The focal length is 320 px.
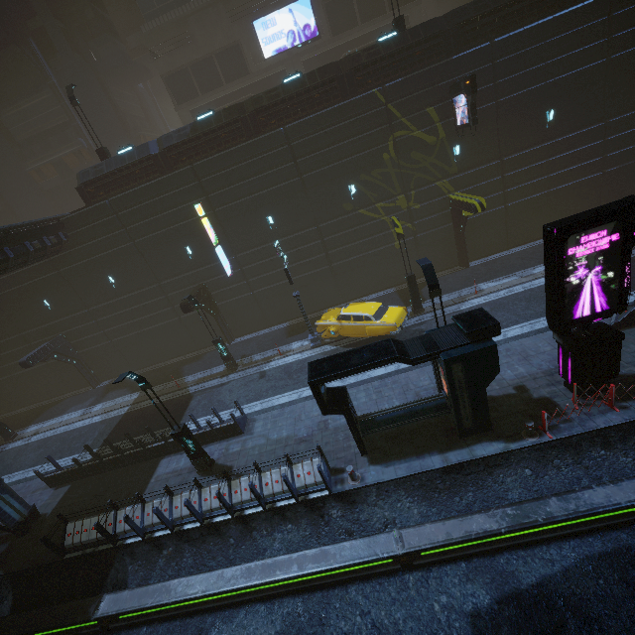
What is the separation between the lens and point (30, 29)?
92.3 ft

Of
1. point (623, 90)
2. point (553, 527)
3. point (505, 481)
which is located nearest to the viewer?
point (553, 527)

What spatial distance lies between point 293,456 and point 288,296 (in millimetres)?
12992

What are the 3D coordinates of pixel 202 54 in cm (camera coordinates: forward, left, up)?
(2894, 1044, 2401)

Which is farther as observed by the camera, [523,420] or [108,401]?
[108,401]

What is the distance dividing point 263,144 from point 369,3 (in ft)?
68.3

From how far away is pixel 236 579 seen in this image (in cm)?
965

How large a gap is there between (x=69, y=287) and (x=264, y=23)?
27579mm

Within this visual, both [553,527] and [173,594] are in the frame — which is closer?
[553,527]

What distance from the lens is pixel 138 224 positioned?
2080 cm

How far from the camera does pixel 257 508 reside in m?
11.1

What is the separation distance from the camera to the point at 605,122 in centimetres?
1880

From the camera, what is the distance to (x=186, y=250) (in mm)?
21641

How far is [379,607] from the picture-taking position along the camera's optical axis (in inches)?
335

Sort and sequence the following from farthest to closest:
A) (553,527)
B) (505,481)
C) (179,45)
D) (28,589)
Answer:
(179,45) > (28,589) > (505,481) > (553,527)

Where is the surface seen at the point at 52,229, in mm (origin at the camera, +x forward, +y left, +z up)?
(19734, 16497, 5458)

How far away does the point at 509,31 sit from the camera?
1712cm

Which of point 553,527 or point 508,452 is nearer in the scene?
point 553,527

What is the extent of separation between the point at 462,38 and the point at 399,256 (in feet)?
40.1

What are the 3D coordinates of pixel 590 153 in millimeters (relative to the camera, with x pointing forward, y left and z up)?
(19391, -16694, 10029)

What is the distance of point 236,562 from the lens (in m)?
10.7

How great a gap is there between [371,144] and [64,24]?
110 ft

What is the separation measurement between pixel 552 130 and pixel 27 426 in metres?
40.9
